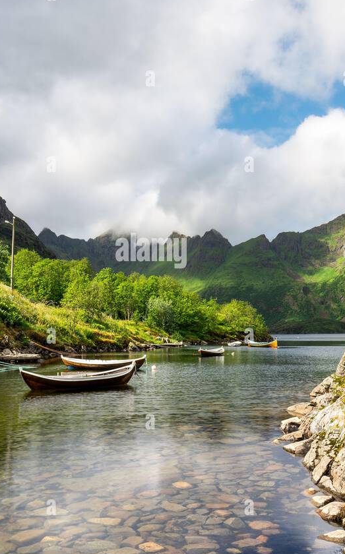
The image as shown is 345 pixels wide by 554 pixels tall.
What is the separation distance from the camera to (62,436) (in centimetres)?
2298

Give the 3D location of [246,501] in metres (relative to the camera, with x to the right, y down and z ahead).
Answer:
(2.20, 6.79, 13.96)

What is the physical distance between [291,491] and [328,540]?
12.5 feet

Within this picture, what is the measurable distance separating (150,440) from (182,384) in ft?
89.6

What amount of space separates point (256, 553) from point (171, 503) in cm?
372

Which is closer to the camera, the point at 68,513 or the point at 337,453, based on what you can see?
the point at 68,513

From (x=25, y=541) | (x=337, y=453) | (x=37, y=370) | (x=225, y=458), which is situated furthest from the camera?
(x=37, y=370)

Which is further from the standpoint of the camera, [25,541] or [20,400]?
[20,400]

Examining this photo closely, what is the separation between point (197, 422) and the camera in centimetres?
2750

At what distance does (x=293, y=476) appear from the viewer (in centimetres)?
1662

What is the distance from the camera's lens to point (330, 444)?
17.0 meters

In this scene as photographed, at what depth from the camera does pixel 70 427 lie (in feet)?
84.4

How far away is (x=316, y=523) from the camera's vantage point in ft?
40.4

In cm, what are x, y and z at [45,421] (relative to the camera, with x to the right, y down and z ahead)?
(-752, 858, 2684)

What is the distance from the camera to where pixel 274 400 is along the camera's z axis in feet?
125

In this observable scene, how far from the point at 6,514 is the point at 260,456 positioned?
1084 centimetres

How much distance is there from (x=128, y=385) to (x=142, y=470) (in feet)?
98.9

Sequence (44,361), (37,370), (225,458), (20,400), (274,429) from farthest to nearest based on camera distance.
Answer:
(44,361) > (37,370) > (20,400) > (274,429) > (225,458)

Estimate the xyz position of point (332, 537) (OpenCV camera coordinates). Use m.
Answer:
(3.82, 6.27, 11.20)

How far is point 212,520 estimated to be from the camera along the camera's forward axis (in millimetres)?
12384

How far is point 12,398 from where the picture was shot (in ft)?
114

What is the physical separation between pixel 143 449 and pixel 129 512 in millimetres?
7873

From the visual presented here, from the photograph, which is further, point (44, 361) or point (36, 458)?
point (44, 361)
